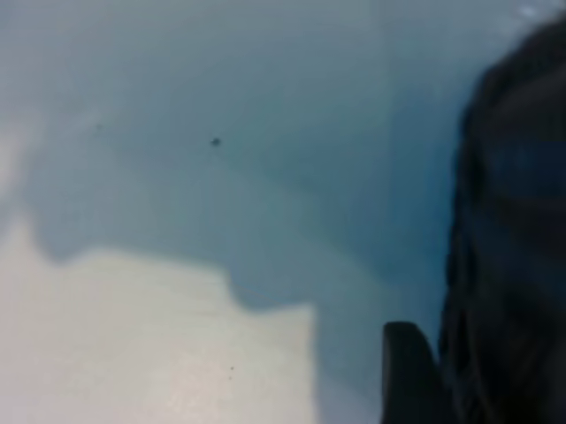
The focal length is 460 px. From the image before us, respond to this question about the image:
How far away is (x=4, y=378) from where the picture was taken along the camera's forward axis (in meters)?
0.125

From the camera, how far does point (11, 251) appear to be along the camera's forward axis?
12.2cm

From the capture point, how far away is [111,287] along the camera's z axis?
12.4 centimetres

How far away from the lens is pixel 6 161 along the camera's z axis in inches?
4.68

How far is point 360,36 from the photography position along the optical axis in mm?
124

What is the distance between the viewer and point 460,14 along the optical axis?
0.416 ft

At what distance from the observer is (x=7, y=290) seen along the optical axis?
12.2cm

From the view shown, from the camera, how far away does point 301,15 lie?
12.1cm

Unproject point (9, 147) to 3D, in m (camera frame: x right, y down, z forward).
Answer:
(-0.072, -0.014, 0.119)

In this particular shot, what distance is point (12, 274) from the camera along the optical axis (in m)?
0.122
